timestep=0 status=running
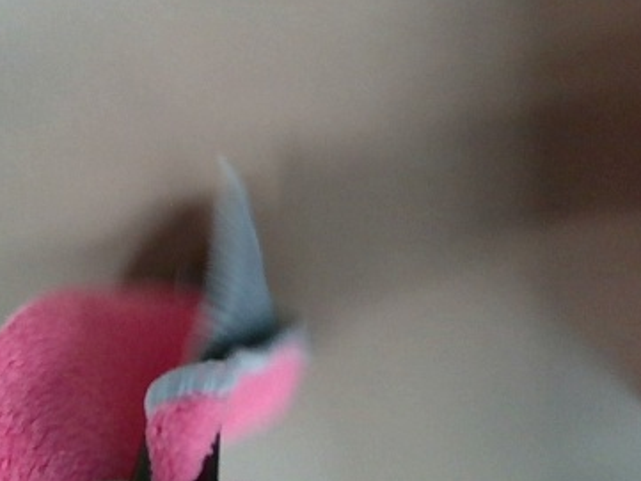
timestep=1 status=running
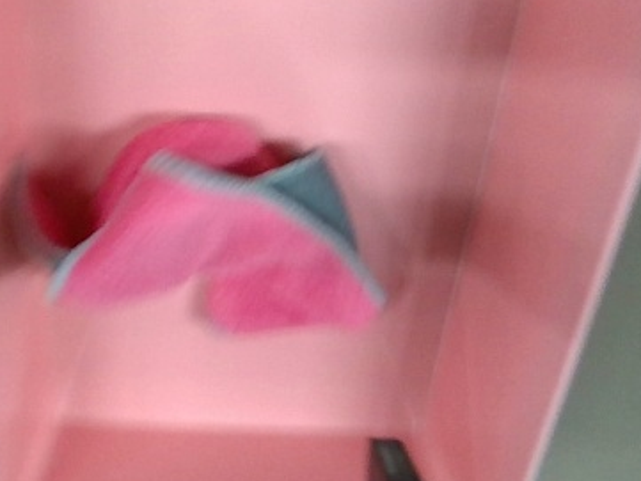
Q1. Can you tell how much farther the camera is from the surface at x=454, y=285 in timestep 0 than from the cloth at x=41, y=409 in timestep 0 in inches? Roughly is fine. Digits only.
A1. 5

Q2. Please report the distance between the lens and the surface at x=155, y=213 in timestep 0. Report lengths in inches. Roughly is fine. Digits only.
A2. 10

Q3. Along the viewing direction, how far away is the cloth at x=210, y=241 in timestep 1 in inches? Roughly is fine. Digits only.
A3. 12

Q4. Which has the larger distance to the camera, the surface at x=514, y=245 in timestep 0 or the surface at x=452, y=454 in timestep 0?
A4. surface at x=452, y=454 in timestep 0

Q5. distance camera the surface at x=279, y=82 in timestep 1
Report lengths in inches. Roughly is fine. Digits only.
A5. 12

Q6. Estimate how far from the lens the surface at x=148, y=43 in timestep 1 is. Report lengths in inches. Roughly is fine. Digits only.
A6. 12

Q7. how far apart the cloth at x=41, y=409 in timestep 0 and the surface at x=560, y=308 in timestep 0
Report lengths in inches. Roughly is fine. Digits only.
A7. 9

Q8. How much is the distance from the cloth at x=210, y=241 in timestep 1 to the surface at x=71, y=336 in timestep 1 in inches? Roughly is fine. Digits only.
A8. 5

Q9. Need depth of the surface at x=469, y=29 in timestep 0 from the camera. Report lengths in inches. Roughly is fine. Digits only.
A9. 9

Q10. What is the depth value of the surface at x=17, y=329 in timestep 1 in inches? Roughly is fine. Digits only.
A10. 12

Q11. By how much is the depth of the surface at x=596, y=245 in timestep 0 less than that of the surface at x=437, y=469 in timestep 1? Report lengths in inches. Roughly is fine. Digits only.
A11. 5

